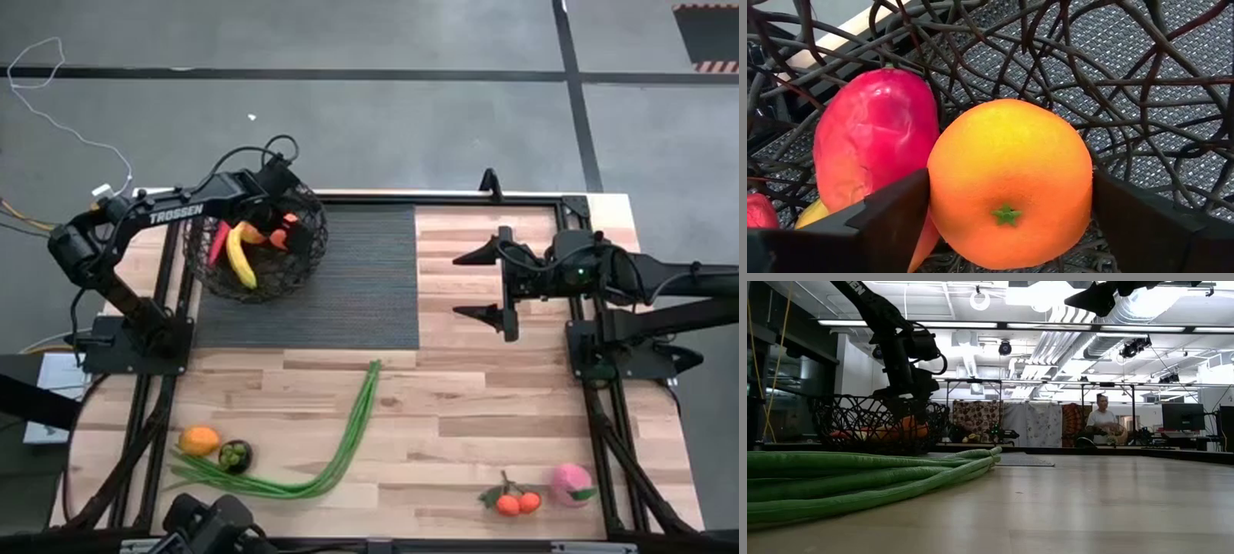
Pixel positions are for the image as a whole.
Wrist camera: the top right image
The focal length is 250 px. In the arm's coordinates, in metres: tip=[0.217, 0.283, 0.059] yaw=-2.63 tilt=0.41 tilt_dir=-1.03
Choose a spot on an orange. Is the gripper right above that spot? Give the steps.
Orange: at (1010, 182)
Where the gripper would land: (1015, 181)
Offset right in the picture ≈ -0.003 m
Offset up in the picture ≈ 0.002 m
Picture right, in the arm's axes = (cos(yaw), sin(yaw)) = (cos(-2.63), sin(-2.63)) = (-0.872, -0.490)
Picture up, in the arm's axes = (-sin(yaw), cos(yaw)) = (0.490, -0.872)
Move = offset right × picture right + offset up × picture up = -0.003 × (-0.872, -0.490) + 0.002 × (0.490, -0.872) = (0.004, 0.000) m
Goal = tip + move = (0.217, 0.283) + (0.004, 0.000) = (0.221, 0.283) m
Distance to move = √(0.004² + 0.000²) = 0.004 m
Lined up (within 0.02 m)? 0.004 < 0.02, so yes
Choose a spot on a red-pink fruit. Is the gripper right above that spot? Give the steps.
Red-pink fruit: at (876, 144)
Where the gripper would land: (1015, 181)
Offset right in the picture ≈ -0.065 m
Offset up in the picture ≈ 0.017 m
Picture right, in the arm's axes = (cos(yaw), sin(yaw)) = (cos(-2.63), sin(-2.63)) = (-0.872, -0.490)
Picture up, in the arm's axes = (-sin(yaw), cos(yaw)) = (0.490, -0.872)
Move = offset right × picture right + offset up × picture up = -0.065 × (-0.872, -0.490) + 0.017 × (0.490, -0.872) = (0.065, 0.017) m
Goal = tip + move = (0.217, 0.283) + (0.065, 0.017) = (0.282, 0.300) m
Distance to move = √(0.065² + 0.017²) = 0.067 m
Lined up (within 0.02 m)? 0.067 ≥ 0.02, so no
